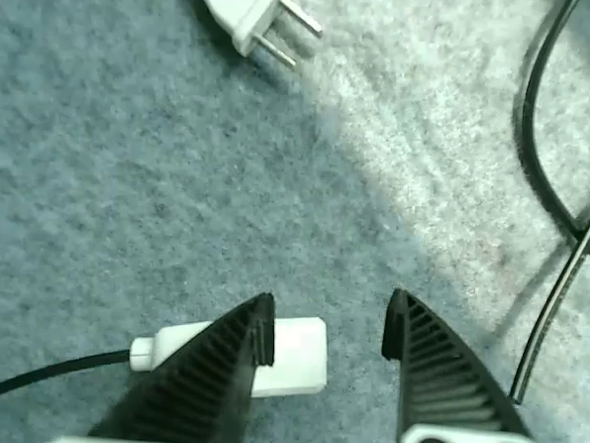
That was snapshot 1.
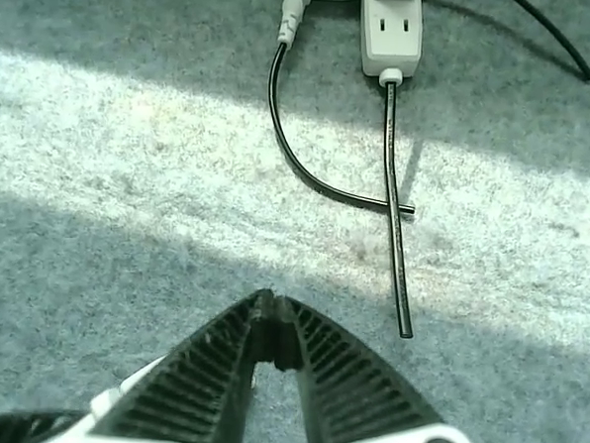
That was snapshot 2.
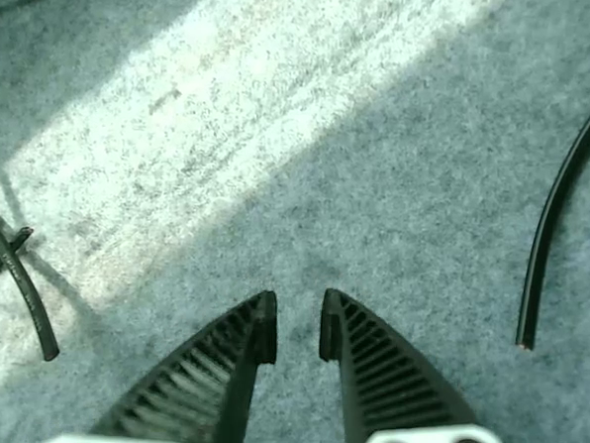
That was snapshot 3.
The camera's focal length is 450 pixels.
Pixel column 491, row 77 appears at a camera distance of 0.16 m.
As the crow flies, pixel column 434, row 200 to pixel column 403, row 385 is 0.08 m.
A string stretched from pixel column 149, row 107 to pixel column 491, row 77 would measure 0.14 m.
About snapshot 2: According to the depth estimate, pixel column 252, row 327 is 0.11 m from the camera.
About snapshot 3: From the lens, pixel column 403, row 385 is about 0.09 m away.
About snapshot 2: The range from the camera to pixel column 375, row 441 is 0.08 m.
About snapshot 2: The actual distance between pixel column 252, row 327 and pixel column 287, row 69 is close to 0.15 m.
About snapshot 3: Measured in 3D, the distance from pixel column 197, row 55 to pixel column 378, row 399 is 0.16 m.
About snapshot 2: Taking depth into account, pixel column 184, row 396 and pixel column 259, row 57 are 0.17 m apart.
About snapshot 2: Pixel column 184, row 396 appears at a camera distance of 0.09 m.
